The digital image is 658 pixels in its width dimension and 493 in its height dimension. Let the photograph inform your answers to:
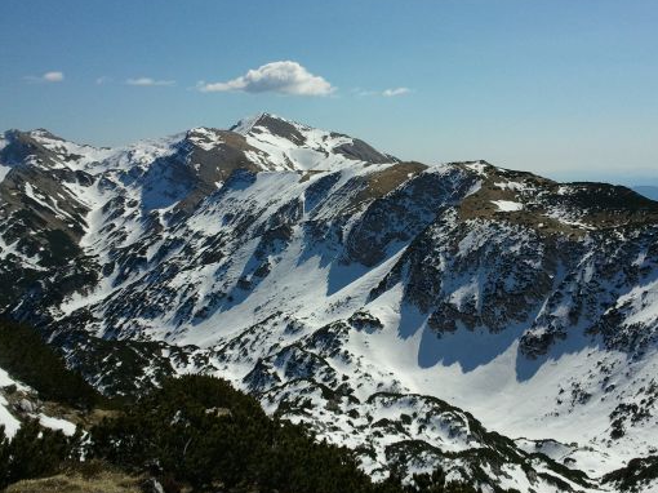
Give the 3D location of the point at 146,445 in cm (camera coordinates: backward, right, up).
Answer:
(-2536, -833, -910)

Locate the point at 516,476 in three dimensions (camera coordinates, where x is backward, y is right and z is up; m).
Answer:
(-60.89, 20.56, -25.25)

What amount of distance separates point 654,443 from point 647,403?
7.59 meters

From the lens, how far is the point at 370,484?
80.8ft

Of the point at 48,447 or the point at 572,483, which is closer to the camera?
the point at 48,447

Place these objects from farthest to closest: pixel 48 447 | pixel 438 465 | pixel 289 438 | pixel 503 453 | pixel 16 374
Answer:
pixel 503 453
pixel 438 465
pixel 16 374
pixel 289 438
pixel 48 447

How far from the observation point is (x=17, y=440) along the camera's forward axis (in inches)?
868

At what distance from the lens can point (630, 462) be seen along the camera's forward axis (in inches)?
2572

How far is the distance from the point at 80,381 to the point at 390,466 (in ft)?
108

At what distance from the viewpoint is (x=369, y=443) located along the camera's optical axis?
6679 centimetres

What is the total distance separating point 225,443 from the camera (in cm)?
2519

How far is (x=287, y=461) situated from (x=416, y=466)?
124 feet

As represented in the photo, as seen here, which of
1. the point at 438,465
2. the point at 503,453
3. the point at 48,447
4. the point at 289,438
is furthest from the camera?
the point at 503,453

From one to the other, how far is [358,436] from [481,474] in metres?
17.4

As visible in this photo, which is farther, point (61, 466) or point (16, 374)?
point (16, 374)

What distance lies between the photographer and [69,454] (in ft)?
80.8

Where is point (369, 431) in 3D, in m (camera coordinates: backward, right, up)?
(-72.12, 5.28, -24.08)

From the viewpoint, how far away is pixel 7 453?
70.6ft

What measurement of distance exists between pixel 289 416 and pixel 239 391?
1264 inches

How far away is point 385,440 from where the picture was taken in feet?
225

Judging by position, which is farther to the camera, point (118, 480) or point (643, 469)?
point (643, 469)

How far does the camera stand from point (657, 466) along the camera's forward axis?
58996 millimetres

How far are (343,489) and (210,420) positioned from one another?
795cm
